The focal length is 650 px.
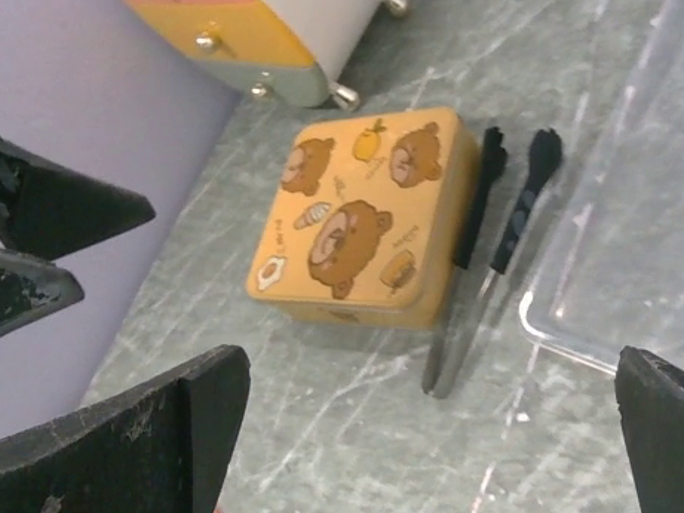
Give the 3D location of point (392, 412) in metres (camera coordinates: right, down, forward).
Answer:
(0.042, 0.127, 0.520)

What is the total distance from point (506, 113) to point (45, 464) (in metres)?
0.55

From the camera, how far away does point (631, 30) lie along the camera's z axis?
0.54m

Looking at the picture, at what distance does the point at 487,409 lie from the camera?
469 mm

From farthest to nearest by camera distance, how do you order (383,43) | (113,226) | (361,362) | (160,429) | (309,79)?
(383,43), (309,79), (361,362), (113,226), (160,429)

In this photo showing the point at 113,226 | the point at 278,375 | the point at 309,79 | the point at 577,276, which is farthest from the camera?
the point at 309,79

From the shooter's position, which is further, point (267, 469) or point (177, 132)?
point (177, 132)

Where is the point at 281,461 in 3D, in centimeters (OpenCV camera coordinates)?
(-5.1, 17.8, 56.8)

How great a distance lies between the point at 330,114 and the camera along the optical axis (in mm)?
733

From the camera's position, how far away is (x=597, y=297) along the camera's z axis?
0.45 meters

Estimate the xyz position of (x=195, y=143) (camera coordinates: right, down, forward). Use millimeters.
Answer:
(-175, -138, 835)

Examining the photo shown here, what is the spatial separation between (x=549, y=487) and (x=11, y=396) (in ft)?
1.95

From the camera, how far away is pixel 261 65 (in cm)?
67.7

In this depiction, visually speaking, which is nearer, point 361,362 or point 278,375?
point 361,362

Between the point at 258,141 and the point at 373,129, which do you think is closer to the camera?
the point at 373,129

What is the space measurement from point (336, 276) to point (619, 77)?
293mm

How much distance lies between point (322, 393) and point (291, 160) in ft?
0.73

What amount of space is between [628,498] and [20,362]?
0.64 m

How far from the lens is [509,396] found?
46.3cm

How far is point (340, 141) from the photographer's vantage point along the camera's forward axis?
600 millimetres

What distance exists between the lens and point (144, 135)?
0.79 m

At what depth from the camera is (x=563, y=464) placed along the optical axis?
0.42 metres

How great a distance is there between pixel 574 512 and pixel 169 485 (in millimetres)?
362
